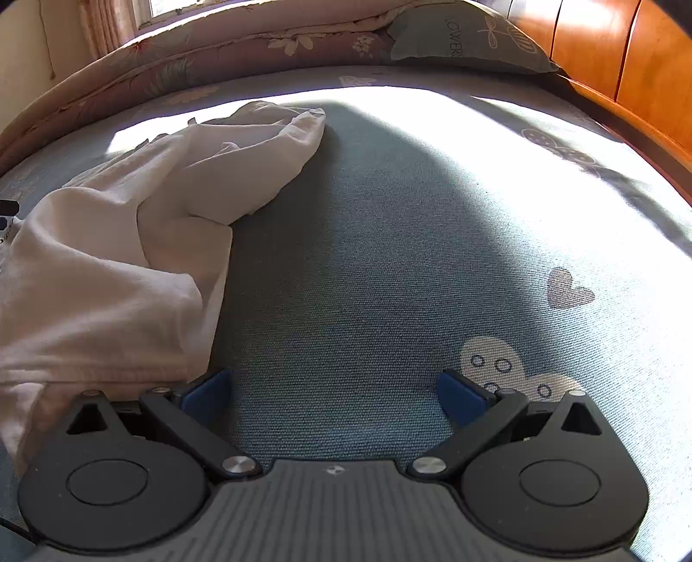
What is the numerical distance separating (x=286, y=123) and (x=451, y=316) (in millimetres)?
311

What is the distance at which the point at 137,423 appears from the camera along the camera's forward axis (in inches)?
3.06

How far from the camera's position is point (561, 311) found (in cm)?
15.9

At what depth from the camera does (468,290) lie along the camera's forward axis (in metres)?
0.17

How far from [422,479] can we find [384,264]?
0.489 ft

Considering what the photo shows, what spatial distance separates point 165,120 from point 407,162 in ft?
1.54

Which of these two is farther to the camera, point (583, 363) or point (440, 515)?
point (583, 363)

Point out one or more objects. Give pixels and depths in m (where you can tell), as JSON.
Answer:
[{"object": "small grey heart", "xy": [567, 294], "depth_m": 0.166}, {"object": "pink patterned curtain", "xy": [103, 26]}, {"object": "grey-blue pillow", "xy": [467, 36], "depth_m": 0.510}, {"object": "glossy orange-brown wooden headboard", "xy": [606, 47]}]

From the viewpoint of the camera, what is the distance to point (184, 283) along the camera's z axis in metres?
0.14

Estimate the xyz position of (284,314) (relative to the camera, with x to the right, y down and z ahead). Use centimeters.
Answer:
(-2.7, 0.9, 17.3)

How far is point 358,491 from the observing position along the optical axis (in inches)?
1.99

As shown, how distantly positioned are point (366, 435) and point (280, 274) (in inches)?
4.19

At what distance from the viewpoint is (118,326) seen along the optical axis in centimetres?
10.0

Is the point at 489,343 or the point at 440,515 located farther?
the point at 489,343

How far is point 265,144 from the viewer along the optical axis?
8.01 inches

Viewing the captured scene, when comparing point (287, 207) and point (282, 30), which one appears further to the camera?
point (282, 30)

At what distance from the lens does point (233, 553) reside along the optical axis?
3.5cm

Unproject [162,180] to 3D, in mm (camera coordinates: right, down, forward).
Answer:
(-110, -75, 177)
